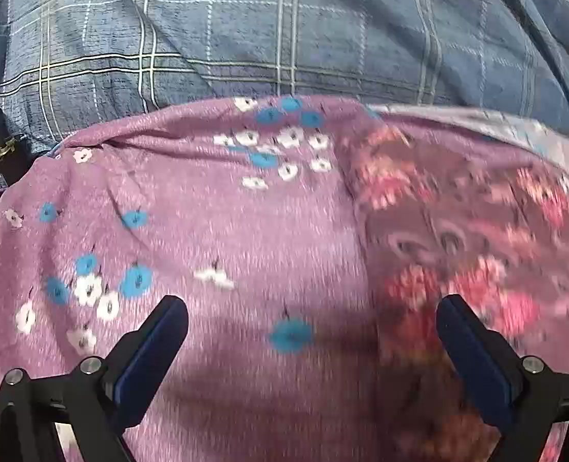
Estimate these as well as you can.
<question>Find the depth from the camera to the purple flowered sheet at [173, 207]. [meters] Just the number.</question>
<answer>0.235</answer>
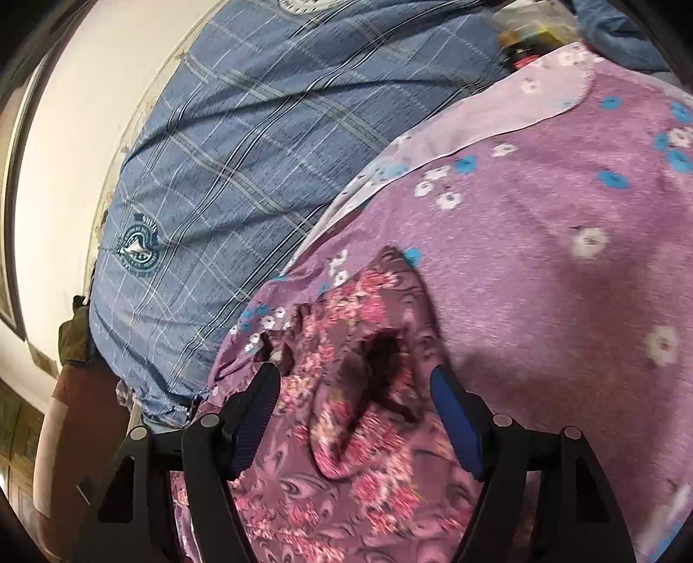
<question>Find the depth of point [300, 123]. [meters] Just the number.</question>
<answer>0.279</answer>
